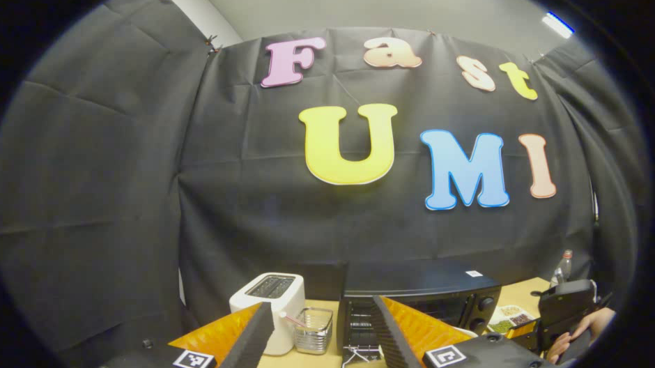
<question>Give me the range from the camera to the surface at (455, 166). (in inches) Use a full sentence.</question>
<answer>The estimated depth of the surface at (455, 166) from the camera is 28.2 inches.</answer>
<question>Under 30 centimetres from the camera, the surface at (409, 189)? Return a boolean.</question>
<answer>False</answer>
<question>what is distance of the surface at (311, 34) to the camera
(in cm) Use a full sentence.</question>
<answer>From the lens, the surface at (311, 34) is about 103.5 centimetres away.</answer>
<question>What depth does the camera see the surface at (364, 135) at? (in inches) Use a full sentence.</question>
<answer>The surface at (364, 135) appears at a camera distance of 30.9 inches.</answer>
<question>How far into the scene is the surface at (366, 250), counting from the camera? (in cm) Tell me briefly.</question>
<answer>The surface at (366, 250) sits 70.2 centimetres from the camera.</answer>
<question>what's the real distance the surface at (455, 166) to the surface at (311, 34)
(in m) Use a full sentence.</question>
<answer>distance from the surface at (455, 166) to the surface at (311, 34) is roughly 1.121 metres</answer>
